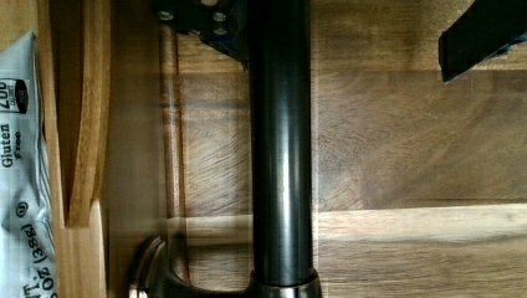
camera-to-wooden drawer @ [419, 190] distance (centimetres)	20.6
